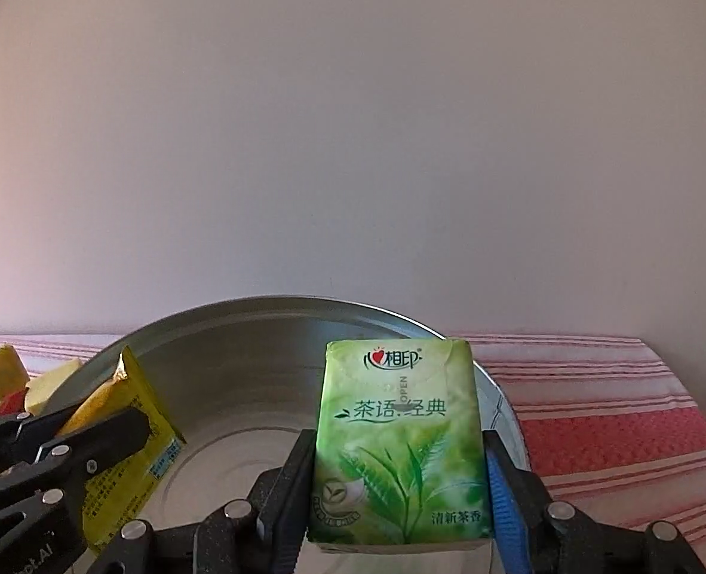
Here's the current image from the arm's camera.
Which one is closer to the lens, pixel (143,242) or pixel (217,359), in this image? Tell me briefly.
Weighing pixel (143,242) against pixel (217,359) for camera distance, the nearer is pixel (217,359).

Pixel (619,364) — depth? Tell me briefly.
Seen from the camera, pixel (619,364) lies at a depth of 0.300m.

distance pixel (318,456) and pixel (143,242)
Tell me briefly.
A straight line from pixel (318,456) to pixel (143,242) would be 0.341m long.

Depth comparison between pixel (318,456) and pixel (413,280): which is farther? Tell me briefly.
Ranking pixel (318,456) and pixel (413,280) by depth, the farther comes out as pixel (413,280).

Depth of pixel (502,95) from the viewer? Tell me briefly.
The camera is separated from pixel (502,95) by 0.264m.

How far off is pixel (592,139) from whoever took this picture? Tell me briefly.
From the viewpoint of this photo, pixel (592,139) is 0.268m away.

